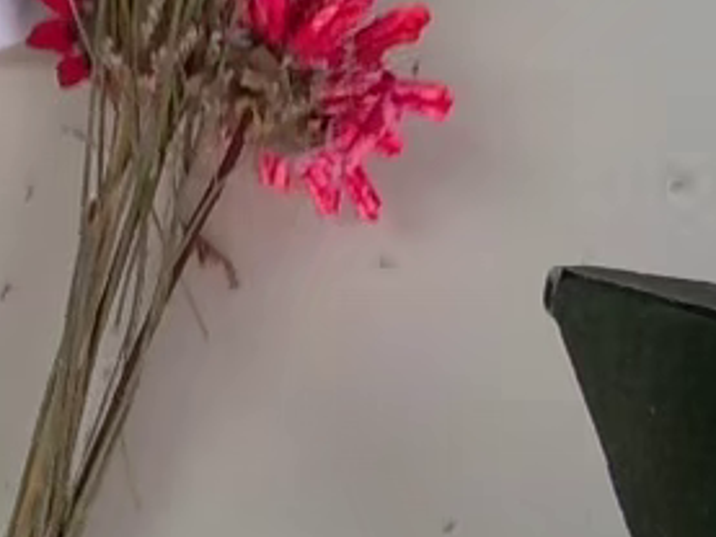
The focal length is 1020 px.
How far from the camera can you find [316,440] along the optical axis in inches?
7.96

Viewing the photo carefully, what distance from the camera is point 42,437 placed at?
178mm

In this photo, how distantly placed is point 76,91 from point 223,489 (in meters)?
0.091

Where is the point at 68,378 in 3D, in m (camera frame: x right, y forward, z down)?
(-0.051, 0.178, 0.020)

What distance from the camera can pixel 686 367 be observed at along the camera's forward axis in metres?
0.089

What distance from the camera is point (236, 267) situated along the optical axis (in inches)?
8.27

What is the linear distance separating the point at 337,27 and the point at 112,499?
97 mm

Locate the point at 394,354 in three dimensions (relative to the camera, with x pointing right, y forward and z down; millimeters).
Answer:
(7, 211, 17)

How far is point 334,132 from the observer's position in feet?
0.613

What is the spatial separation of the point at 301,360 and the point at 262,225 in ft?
0.096

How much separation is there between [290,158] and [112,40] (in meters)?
0.040

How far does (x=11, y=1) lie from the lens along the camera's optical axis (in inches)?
7.78

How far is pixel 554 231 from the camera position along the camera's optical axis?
0.741 feet

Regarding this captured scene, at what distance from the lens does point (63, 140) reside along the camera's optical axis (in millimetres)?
212

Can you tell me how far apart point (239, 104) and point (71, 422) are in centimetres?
6.5

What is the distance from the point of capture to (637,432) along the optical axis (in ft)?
0.318

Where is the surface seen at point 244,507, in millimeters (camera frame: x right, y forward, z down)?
(-22, 195, 45)

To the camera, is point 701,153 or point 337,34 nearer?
point 337,34
